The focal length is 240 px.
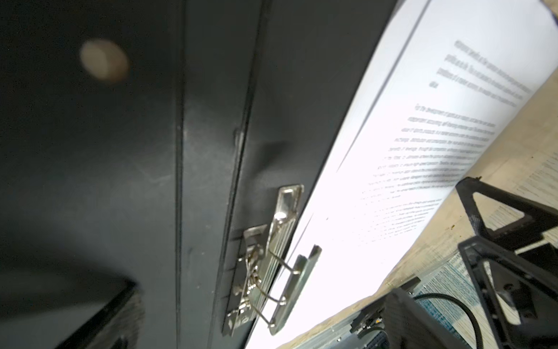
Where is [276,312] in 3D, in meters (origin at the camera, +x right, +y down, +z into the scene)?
(-0.002, 0.073, 0.140)

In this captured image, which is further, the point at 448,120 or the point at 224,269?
the point at 448,120

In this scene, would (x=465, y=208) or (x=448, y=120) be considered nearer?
(x=448, y=120)

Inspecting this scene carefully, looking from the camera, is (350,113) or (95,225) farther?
(350,113)

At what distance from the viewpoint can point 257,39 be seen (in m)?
0.06

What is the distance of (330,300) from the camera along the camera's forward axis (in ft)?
0.88

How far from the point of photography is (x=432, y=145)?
0.16m

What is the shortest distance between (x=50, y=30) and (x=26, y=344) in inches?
3.87

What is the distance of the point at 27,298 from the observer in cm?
7.0

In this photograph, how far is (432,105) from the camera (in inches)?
5.02

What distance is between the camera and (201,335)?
148mm

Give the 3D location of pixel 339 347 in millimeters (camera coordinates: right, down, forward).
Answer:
(129, 345, 533)

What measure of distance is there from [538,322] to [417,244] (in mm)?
173

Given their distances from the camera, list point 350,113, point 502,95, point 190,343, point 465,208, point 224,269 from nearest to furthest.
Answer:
point 350,113 < point 224,269 < point 190,343 < point 502,95 < point 465,208

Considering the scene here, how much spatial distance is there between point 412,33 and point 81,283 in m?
0.14

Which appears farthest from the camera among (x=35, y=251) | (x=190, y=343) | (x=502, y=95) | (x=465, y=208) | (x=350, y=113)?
(x=465, y=208)

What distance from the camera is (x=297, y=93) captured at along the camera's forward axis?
7.6 cm

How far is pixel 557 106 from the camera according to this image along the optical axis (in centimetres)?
28.2

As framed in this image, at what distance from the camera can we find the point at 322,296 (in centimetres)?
24.2

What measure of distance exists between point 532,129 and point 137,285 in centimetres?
41.1

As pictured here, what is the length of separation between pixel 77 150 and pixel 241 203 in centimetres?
5.4

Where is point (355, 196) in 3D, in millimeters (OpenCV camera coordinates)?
(45, 12, 144)

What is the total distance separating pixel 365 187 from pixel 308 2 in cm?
10.4
